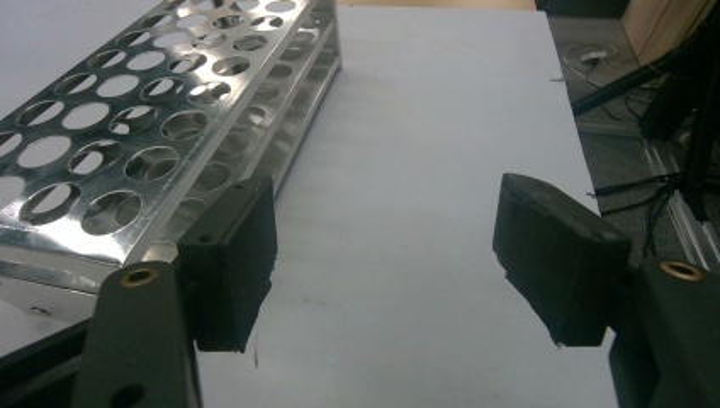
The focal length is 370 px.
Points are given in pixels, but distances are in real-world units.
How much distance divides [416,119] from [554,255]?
0.202 meters

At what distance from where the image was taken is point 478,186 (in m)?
0.222

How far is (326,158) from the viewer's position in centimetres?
24.3

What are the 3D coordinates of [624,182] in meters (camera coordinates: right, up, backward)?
(0.781, 0.062, -1.082)

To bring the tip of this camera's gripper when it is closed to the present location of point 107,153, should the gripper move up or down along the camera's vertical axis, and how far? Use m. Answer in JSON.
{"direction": "up", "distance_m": 0.026}

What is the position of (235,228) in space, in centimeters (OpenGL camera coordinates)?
(-2.5, -0.5, -7.5)

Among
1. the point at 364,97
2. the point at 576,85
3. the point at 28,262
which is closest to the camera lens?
the point at 28,262

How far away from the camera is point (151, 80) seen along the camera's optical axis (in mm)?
174

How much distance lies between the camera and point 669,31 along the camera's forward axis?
1.271 metres

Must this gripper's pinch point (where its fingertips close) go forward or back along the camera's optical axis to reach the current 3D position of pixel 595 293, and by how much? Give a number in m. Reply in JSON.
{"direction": "back", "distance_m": 0.040}

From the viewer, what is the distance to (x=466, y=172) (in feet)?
0.755

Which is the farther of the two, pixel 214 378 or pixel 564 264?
pixel 214 378

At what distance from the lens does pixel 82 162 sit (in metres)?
0.143

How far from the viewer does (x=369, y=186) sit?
226mm

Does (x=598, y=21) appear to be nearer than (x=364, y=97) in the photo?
No

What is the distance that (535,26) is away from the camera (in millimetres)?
353

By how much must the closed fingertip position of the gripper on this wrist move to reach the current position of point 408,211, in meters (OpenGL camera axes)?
(0.019, 0.002, -0.099)

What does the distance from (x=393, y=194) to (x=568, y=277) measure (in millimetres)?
149

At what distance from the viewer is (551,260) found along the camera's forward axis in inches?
3.11

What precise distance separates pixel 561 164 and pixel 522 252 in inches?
6.71

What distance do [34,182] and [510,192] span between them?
161mm

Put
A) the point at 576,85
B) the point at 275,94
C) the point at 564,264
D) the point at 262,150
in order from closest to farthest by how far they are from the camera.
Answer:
the point at 564,264
the point at 262,150
the point at 275,94
the point at 576,85

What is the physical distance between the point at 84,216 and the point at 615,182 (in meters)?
1.286

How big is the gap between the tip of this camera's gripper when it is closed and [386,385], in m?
0.078

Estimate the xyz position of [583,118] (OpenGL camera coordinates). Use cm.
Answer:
(77.7, 29.7, -127.5)

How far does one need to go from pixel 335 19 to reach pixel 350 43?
6.9 cm
